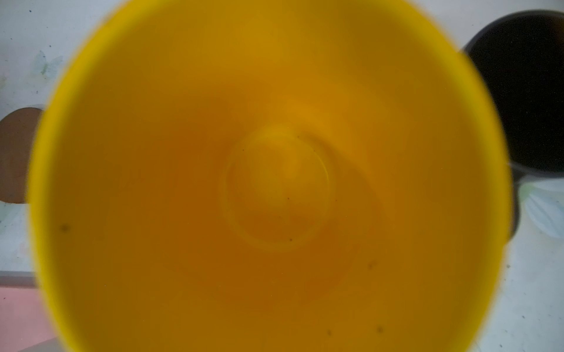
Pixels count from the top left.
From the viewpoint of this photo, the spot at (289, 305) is 0.086 metres away.
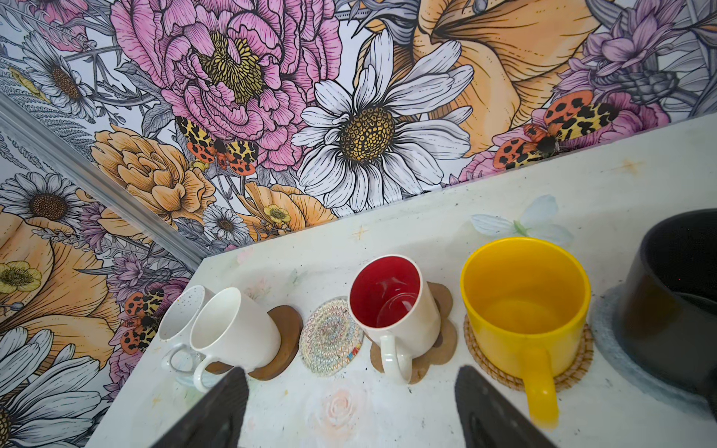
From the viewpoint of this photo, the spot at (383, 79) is 0.361 metres away.
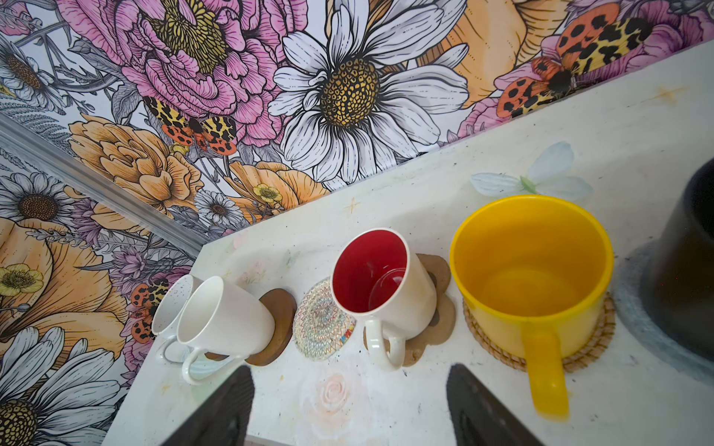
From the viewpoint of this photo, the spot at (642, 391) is 0.165 metres away.
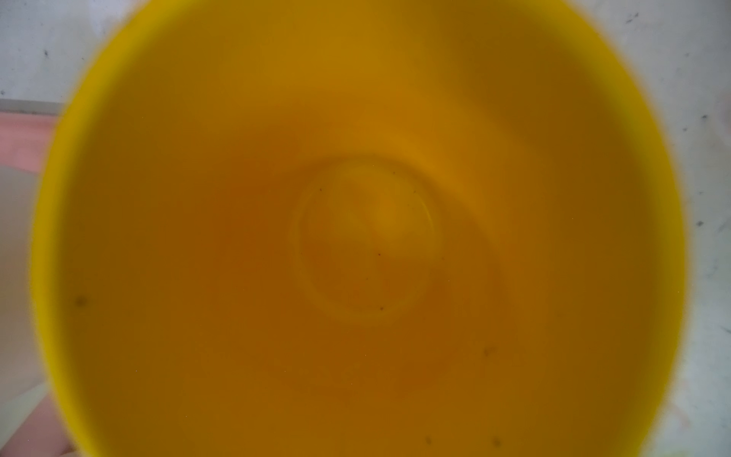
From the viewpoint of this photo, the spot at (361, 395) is 0.082 metres away.
